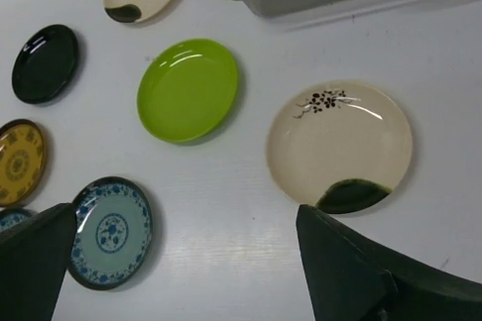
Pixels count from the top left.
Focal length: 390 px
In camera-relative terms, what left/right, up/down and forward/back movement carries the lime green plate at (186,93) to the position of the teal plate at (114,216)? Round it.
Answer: left: 4 inches, down: 7 inches and back: 0 inches
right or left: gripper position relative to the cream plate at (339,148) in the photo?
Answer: left
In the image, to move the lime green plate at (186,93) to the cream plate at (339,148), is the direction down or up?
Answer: down
